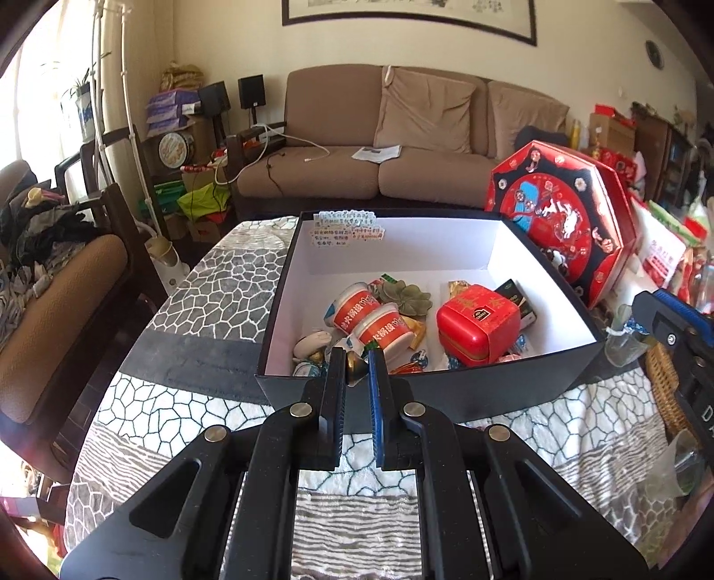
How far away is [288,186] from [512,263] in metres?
0.919

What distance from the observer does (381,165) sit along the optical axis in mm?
1055

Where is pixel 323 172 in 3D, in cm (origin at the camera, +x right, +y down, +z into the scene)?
(-12.8, -45.8, 103.1)

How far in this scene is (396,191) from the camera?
1.034m

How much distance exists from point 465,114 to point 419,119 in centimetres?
28.3

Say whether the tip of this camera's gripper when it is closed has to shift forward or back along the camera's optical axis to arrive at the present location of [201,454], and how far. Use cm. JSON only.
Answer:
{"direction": "back", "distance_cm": 7.7}

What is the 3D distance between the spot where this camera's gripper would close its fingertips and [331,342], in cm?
21.0

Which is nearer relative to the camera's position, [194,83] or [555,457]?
[555,457]

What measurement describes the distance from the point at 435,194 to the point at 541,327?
0.824m

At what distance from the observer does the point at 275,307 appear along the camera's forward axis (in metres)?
0.252

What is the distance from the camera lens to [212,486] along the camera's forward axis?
0.045 m

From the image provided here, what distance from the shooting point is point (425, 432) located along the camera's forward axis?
0.066 metres

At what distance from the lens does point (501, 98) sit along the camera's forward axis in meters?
1.144

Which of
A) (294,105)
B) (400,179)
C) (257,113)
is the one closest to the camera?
(400,179)

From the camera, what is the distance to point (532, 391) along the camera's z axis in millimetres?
225

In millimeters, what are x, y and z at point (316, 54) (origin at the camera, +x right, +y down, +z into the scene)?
(-243, -1459, 1256)

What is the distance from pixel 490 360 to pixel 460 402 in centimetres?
7.5

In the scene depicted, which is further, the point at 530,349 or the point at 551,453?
the point at 530,349

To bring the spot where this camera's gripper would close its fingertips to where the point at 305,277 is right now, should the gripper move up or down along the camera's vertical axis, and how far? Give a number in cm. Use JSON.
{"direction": "up", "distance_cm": 5.0}

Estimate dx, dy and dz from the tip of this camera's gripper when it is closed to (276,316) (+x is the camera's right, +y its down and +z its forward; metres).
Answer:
(-0.073, -0.008, 0.116)

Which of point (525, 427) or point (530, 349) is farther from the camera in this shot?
point (530, 349)

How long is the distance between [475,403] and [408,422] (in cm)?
19.4

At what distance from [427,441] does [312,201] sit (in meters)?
1.124

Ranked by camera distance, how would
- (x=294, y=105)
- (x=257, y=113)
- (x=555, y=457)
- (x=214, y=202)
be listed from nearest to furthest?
(x=555, y=457) → (x=214, y=202) → (x=294, y=105) → (x=257, y=113)

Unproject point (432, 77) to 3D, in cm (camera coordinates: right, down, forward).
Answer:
(42.1, -114.4, 113.9)

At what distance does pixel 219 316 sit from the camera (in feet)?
1.303

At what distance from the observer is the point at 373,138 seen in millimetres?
1330
